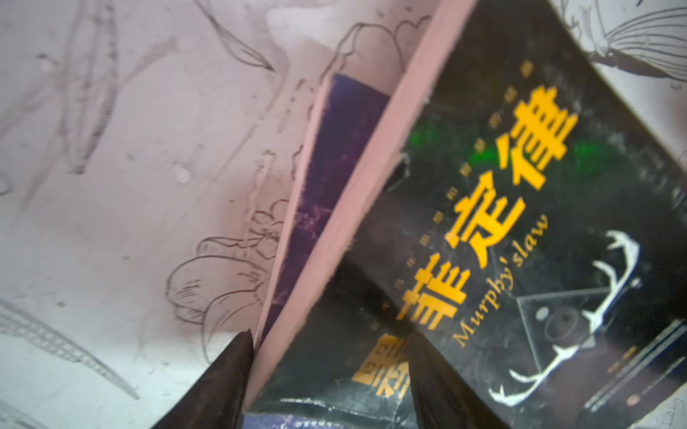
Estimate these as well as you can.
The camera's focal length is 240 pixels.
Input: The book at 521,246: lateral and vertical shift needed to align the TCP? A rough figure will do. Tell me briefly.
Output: That's 0.08 meters to the right and 0.03 meters up.
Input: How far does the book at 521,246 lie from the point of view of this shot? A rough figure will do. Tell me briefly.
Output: The camera is 0.09 meters from the book at 521,246.
